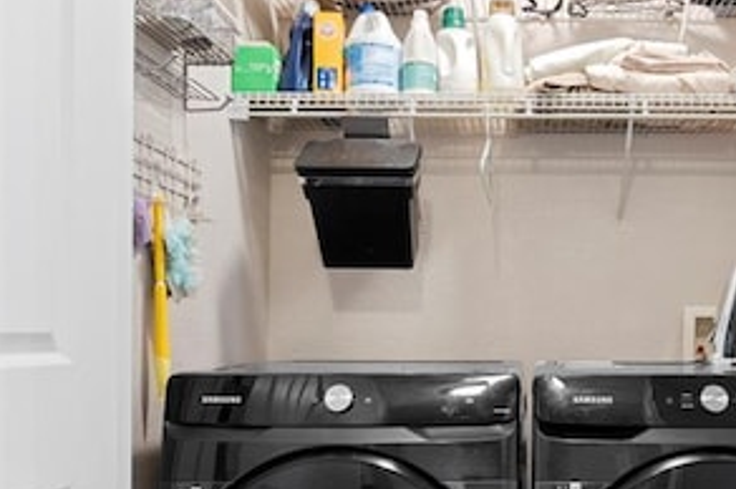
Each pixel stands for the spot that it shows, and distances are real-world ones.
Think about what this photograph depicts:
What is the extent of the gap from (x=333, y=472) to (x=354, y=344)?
0.98m

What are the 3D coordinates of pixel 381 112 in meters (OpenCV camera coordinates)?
(0.04, -0.31, 2.25)

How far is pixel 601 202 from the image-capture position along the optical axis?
8.19ft

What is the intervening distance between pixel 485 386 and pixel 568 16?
1.33 m

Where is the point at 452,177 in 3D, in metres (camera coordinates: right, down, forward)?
(0.24, -0.18, 2.57)

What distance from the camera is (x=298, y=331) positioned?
2.59m

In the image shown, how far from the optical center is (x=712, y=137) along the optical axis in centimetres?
245

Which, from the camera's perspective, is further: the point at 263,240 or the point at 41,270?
the point at 263,240

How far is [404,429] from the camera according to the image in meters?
1.60

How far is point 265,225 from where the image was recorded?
2.60 m

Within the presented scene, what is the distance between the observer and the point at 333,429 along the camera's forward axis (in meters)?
1.62

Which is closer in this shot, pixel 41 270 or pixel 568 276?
pixel 41 270

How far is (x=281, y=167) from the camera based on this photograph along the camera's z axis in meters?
2.65

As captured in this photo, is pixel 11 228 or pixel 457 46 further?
pixel 457 46

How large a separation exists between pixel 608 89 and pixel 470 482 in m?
1.06

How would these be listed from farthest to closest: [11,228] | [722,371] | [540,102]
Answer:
1. [540,102]
2. [722,371]
3. [11,228]

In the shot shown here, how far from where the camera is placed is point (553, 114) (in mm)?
2212

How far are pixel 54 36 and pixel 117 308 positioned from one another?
1.21ft

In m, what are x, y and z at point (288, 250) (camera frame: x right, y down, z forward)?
(-0.21, 0.02, 2.62)

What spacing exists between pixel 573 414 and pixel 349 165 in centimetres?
90

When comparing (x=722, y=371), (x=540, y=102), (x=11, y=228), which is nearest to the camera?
(x=11, y=228)

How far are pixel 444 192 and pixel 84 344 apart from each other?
142cm

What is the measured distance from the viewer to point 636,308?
2.45m
